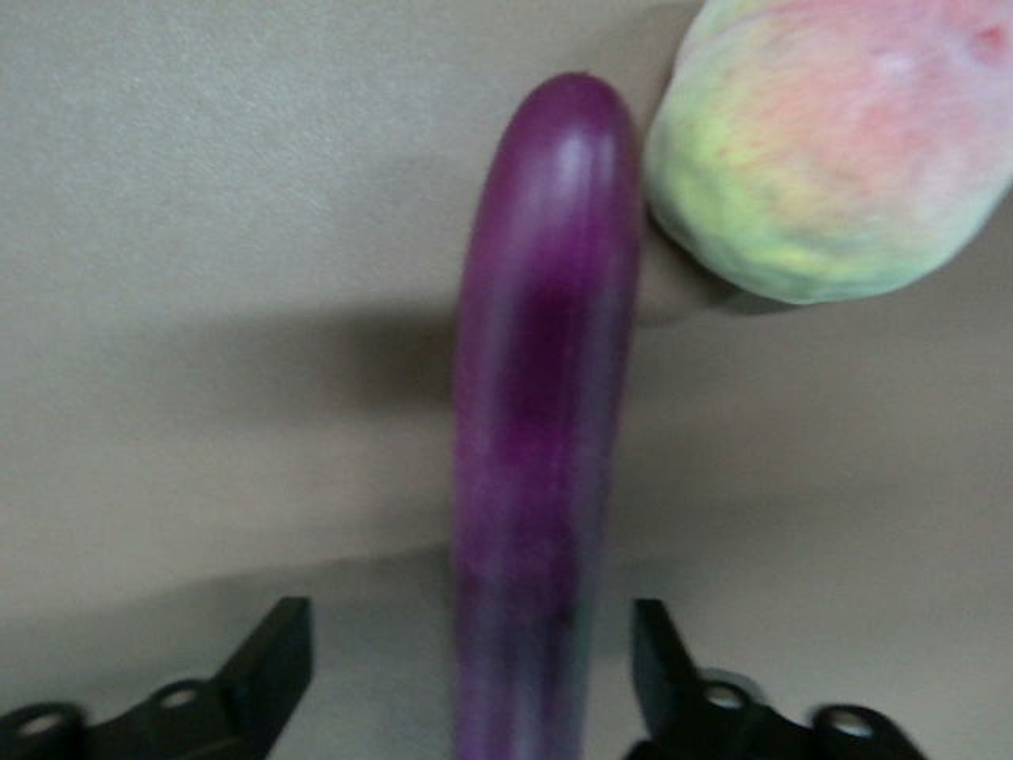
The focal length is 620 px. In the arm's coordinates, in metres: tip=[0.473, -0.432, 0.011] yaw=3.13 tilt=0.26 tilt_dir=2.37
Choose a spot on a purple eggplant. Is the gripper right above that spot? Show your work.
Purple eggplant: pixel (554, 254)
Spot straight below the gripper: (473, 618)
Offset right in the image ≈ 0.018 m
Offset up in the image ≈ 0.096 m
Image right, in the arm's axes = (cos(yaw), sin(yaw)) = (cos(3.13), sin(3.13)) = (-1.000, 0.012)
Image up, in the arm's axes = (-sin(yaw), cos(yaw)) = (-0.012, -1.000)
Move = offset right × image right + offset up × image up = 0.018 × (-1.000, 0.012) + 0.096 × (-0.012, -1.000) = (-0.019, -0.096) m
Goal = tip + move = (0.473, -0.432) + (-0.019, -0.096) = (0.454, -0.528) m
Length of the move = √((-0.019)² + (-0.096)²) = 0.098 m
Lined up (within 0.02 m)? 0.098 ≥ 0.02, so no
